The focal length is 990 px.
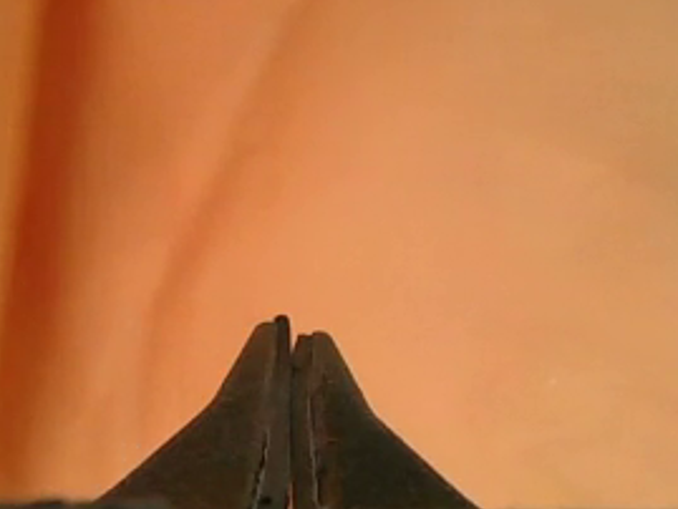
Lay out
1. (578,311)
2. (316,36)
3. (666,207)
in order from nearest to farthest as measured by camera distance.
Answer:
(666,207) < (578,311) < (316,36)

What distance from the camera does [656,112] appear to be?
217 mm

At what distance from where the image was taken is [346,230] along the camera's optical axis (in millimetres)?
277

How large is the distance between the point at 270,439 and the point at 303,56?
18.6cm

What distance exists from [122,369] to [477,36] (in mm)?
175

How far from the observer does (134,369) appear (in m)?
0.34

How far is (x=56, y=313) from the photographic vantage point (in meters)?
0.33

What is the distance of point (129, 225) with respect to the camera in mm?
323

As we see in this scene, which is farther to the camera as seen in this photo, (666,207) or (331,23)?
(331,23)

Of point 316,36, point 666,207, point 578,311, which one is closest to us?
point 666,207

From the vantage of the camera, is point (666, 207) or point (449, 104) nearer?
point (666, 207)

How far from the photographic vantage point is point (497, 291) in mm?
254

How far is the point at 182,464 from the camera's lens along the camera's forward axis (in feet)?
0.30

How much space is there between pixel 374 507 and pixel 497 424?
0.617 feet

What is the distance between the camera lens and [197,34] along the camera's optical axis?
11.41 inches

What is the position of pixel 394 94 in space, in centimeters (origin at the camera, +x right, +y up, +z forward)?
(1.4, 4.1, 25.6)

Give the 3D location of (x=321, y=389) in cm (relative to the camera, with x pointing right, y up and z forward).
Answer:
(-0.2, -1.5, 11.5)

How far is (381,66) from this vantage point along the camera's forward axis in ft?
0.84

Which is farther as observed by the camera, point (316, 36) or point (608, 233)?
point (316, 36)

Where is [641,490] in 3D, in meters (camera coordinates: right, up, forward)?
(0.073, -0.057, 0.245)

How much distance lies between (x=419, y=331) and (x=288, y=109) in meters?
0.07

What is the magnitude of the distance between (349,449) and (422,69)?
0.17 metres

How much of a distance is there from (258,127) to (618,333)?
0.382 feet
